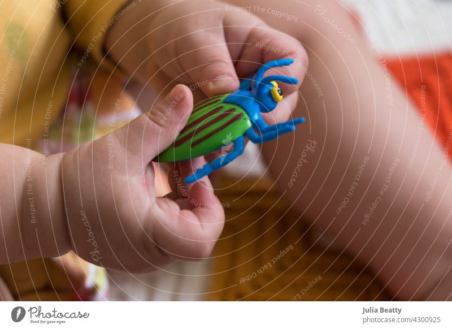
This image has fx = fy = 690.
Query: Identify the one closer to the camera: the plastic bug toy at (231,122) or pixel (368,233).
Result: plastic bug toy at (231,122)
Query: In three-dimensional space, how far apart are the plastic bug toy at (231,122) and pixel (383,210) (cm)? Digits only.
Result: 11.3
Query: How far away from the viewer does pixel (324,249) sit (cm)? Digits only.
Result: 31.7
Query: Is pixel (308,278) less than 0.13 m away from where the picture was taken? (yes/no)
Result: no
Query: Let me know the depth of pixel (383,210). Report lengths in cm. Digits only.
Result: 30.8
